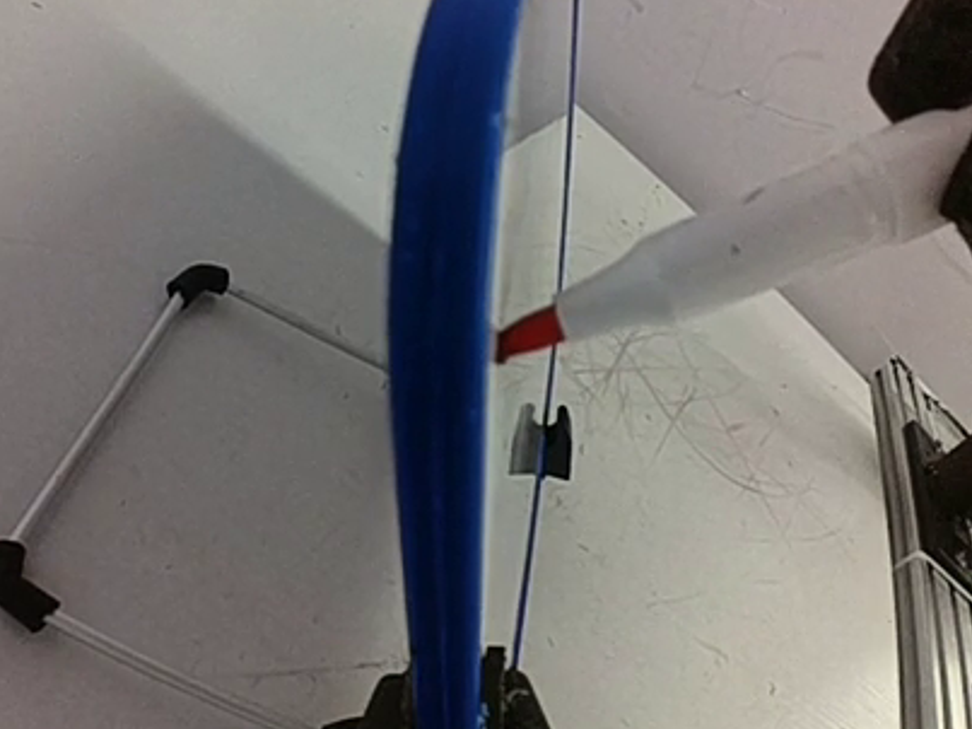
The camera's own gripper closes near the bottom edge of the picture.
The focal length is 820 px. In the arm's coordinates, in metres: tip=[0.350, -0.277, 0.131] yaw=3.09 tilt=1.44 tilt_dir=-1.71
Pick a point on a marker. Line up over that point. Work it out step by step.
Marker: pixel (746, 237)
Spot straight below the gripper: (462, 698)
Offset right in the picture ≈ -0.014 m, after correcting for the viewing angle (in raw pixels, the point is right of the landing spot)
Offset up in the picture ≈ 0.007 m
Picture right, in the arm's axes = (cos(yaw), sin(yaw)) = (cos(3.09), sin(3.09)) = (-0.999, 0.052)
Picture up, in the arm's axes = (-sin(yaw), cos(yaw)) = (-0.052, -0.999)
Move = offset right × picture right + offset up × picture up = -0.014 × (-0.999, 0.052) + 0.007 × (-0.052, -0.999) = (0.014, -0.008) m
New position = tip + move = (0.350, -0.277) + (0.014, -0.008) = (0.364, -0.285) m
Distance to move = √(0.014² + (-0.008)²) = 0.016 m
Lined up before moving (within 0.02 m)? 0.016 < 0.02, so yes
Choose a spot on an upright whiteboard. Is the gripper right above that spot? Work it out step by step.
Upright whiteboard: pixel (444, 322)
Spot straight below the gripper: (462, 698)
Offset right in the picture ≈ -0.037 m
Offset up in the picture ≈ -0.010 m, after correcting for the viewing angle (in raw pixels, the point is above the landing spot)
Picture right, in the arm's axes = (cos(yaw), sin(yaw)) = (cos(3.09), sin(3.09)) = (-0.999, 0.052)
Picture up, in the arm's axes = (-sin(yaw), cos(yaw)) = (-0.052, -0.999)
Move = offset right × picture right + offset up × picture up = -0.037 × (-0.999, 0.052) + (-0.010) × (-0.052, -0.999) = (0.037, 0.008) m
New position = tip + move = (0.350, -0.277) + (0.037, 0.008) = (0.387, -0.269) m
Distance to move = √(0.037² + 0.008²) = 0.038 m
Lined up (within 0.02 m)? 0.038 ≥ 0.02, so no
